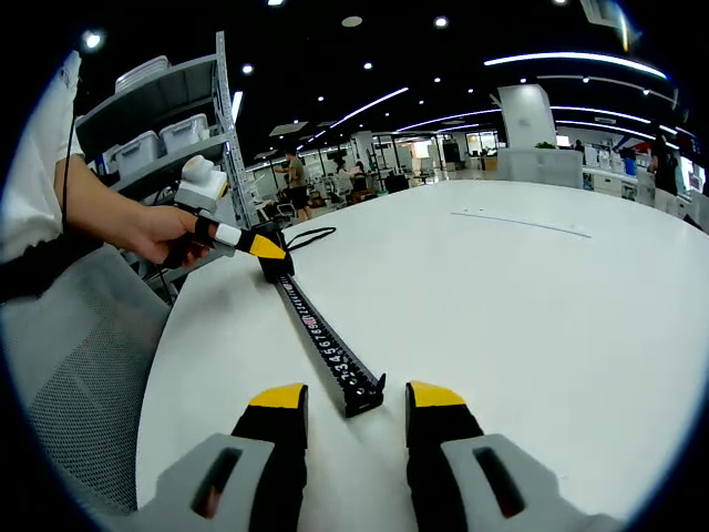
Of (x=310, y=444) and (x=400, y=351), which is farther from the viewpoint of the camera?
(x=400, y=351)

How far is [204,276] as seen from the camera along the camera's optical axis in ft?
1.55

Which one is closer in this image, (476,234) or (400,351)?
(400,351)

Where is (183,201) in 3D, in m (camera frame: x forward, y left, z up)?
(0.248, 0.242, 0.103)

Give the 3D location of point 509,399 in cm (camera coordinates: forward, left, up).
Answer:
(9.7, -8.4, -6.9)

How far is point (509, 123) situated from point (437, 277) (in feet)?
17.66

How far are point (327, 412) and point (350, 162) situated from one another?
611.0 centimetres

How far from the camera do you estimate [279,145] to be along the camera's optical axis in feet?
17.02

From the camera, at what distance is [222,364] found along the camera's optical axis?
0.18 metres

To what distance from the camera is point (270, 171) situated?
526.6 cm

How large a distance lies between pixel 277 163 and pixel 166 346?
6149 millimetres

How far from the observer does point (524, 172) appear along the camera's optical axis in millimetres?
752

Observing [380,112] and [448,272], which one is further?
[380,112]

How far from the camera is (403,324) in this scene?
18.4cm

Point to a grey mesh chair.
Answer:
(90, 378)

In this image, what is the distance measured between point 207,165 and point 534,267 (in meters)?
0.43

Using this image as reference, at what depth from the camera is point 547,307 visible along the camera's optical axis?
147mm

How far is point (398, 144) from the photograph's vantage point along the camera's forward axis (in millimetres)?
5249
